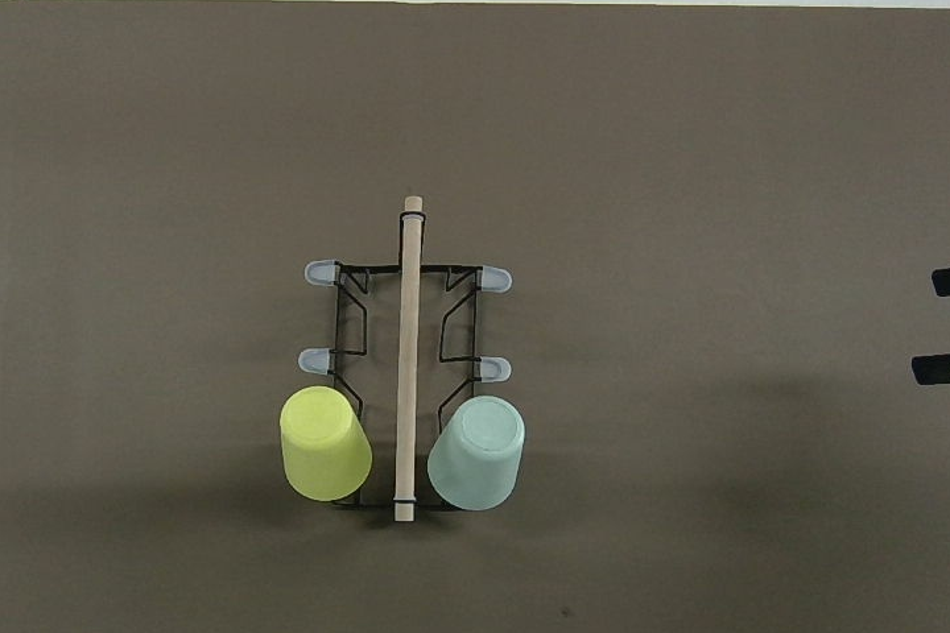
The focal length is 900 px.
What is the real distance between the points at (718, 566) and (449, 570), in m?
0.250
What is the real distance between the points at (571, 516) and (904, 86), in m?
0.535
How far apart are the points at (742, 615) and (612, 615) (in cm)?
12.0
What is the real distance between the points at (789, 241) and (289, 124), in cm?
50.0
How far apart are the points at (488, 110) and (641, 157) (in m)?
0.157
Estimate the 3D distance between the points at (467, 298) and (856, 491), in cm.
40.6
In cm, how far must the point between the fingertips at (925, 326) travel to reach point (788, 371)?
20.9
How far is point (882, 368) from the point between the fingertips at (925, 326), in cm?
22.3
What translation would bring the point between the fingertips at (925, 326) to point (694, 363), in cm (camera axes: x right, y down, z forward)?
-9.6, 2.2, 21.2
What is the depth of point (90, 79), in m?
0.892
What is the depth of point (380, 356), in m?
0.857
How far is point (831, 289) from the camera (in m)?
0.873
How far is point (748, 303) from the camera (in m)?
0.868
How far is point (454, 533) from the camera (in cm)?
84.2
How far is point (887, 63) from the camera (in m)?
0.890
